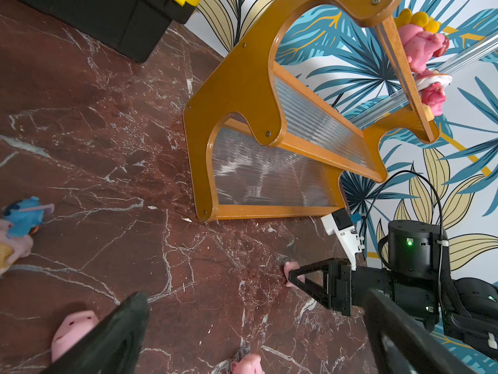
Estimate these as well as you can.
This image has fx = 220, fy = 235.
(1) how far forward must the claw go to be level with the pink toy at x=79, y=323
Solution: About 0.047m, forward only.
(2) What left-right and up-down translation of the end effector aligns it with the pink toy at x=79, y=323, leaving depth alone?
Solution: 0.141m to the left and 0.093m down should do it.
